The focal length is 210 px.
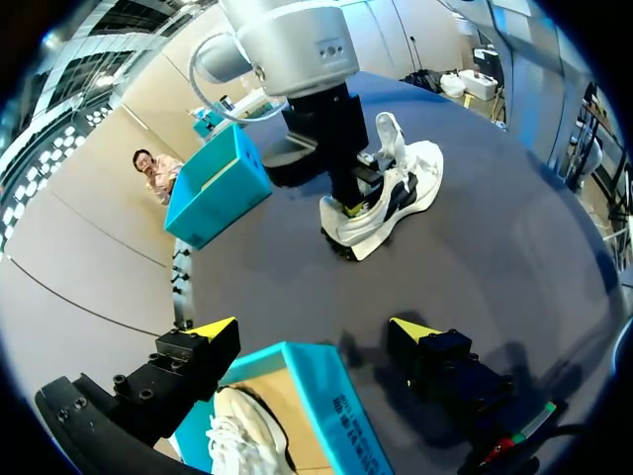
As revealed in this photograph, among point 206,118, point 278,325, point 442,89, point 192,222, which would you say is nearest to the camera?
point 278,325

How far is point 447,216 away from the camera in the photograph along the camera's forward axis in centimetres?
31.7

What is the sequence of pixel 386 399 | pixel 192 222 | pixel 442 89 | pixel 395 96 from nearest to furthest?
pixel 386 399, pixel 192 222, pixel 395 96, pixel 442 89

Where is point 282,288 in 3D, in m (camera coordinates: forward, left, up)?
(0.397, 0.062, -0.089)

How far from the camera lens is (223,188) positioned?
474 millimetres

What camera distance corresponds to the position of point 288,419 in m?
0.261

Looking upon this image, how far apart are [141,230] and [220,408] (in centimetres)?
224.6

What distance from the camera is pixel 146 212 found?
1.832 metres

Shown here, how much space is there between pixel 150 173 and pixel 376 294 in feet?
6.579

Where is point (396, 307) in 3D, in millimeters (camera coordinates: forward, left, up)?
(293, -126, -99)

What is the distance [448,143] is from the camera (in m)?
0.378

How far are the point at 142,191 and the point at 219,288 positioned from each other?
2403 mm

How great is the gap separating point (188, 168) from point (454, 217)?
90.2 cm

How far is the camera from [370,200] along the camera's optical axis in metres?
0.300

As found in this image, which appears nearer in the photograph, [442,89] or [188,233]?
[188,233]

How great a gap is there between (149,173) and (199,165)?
1.217m

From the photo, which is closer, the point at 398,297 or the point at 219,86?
the point at 398,297

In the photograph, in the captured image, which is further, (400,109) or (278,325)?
(400,109)

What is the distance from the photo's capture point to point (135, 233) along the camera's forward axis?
61.25 inches

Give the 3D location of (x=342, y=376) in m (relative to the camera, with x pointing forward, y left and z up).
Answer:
(0.255, -0.041, -0.192)

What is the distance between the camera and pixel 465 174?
33.0 centimetres

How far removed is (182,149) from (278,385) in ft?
9.649

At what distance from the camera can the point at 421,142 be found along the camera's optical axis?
34.1 cm
